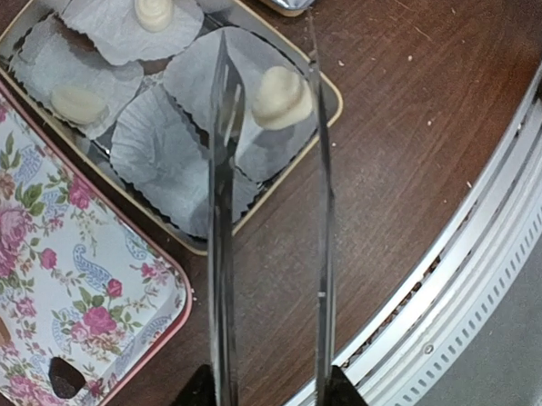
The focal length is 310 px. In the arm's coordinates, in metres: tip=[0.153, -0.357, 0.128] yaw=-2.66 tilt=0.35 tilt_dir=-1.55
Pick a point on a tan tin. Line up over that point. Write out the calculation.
Tan tin: pixel (335, 94)
Where the gripper would land: (241, 280)
Error right in the image ≈ 0.046 m
Error up in the image ≈ 0.114 m
Image right, in the arm's axes = (cos(yaw), sin(yaw)) = (cos(-2.66), sin(-2.66)) = (-0.886, -0.463)
Image up, in the arm's axes = (-sin(yaw), cos(yaw)) = (0.463, -0.886)
Move = error right × image right + error up × image up = 0.046 × (-0.886, -0.463) + 0.114 × (0.463, -0.886) = (0.012, -0.122) m
Target = tip + move = (0.153, -0.357) + (0.012, -0.122) = (0.165, -0.479) m
Distance to move = √(0.012² + (-0.122)²) = 0.123 m
Lined up already (within 0.02 m)? 0.123 ≥ 0.02, so no
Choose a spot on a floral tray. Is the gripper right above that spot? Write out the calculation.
Floral tray: pixel (103, 267)
Where the gripper would land: (241, 280)
Error right in the image ≈ -0.095 m
Error up in the image ≈ 0.012 m
Image right, in the arm's axes = (cos(yaw), sin(yaw)) = (cos(-2.66), sin(-2.66)) = (-0.886, -0.463)
Image up, in the arm's axes = (-sin(yaw), cos(yaw)) = (0.463, -0.886)
Move = error right × image right + error up × image up = -0.095 × (-0.886, -0.463) + 0.012 × (0.463, -0.886) = (0.090, 0.033) m
Target = tip + move = (0.153, -0.357) + (0.090, 0.033) = (0.243, -0.324) m
Distance to move = √(0.090² + 0.033²) = 0.096 m
Lined up (within 0.02 m)? 0.096 ≥ 0.02, so no
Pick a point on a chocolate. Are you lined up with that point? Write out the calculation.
Chocolate: pixel (65, 377)
Where the gripper would land: (241, 280)
Error right in the image ≈ -0.143 m
Error up in the image ≈ -0.077 m
Image right, in the arm's axes = (cos(yaw), sin(yaw)) = (cos(-2.66), sin(-2.66)) = (-0.886, -0.463)
Image up, in the arm's axes = (-sin(yaw), cos(yaw)) = (0.463, -0.886)
Move = error right × image right + error up × image up = -0.143 × (-0.886, -0.463) + (-0.077) × (0.463, -0.886) = (0.091, 0.134) m
Target = tip + move = (0.153, -0.357) + (0.091, 0.134) = (0.244, -0.223) m
Distance to move = √(0.091² + 0.134²) = 0.162 m
Lined up (within 0.02 m)? 0.162 ≥ 0.02, so no
